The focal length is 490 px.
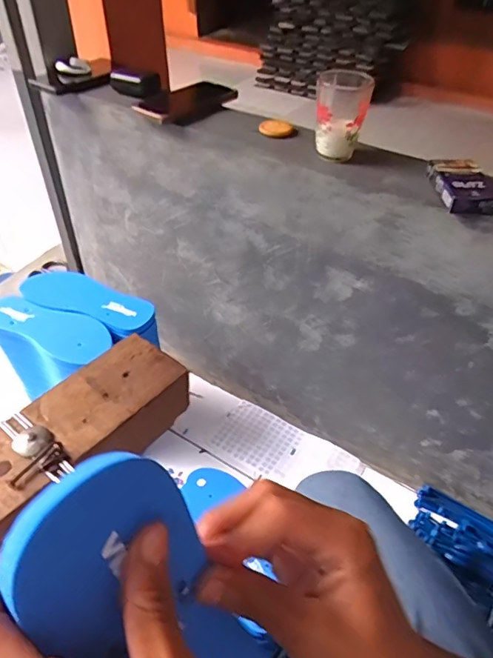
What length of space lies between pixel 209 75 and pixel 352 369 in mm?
2019

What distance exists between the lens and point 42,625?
16.8 cm

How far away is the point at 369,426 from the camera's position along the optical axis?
2.690 ft

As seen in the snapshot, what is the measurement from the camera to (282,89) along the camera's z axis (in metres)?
2.067

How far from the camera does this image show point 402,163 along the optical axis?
626 millimetres

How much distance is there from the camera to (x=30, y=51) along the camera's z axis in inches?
31.22

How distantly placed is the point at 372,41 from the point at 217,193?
146.8 cm

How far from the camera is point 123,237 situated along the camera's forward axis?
91.5 cm

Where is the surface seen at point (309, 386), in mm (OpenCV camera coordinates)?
(111, 100, 855)

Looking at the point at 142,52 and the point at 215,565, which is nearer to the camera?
the point at 215,565

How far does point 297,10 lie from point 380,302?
1679mm

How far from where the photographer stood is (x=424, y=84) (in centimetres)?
198.2

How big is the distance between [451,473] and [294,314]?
13.86 inches

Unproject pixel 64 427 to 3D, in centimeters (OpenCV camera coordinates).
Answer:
(-10.5, 5.7, 28.3)

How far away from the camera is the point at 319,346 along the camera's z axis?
0.788m

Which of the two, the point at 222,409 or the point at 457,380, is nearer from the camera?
the point at 457,380

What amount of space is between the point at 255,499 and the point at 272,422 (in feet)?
2.347

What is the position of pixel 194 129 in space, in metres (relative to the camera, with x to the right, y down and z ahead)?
(-0.073, -0.281, 0.688)

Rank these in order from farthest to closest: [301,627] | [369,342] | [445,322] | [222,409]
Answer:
[222,409]
[369,342]
[445,322]
[301,627]

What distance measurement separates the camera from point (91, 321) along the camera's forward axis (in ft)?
2.527

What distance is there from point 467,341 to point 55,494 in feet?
1.872

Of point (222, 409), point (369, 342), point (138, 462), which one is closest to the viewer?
point (138, 462)

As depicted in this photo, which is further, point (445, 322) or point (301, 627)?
point (445, 322)
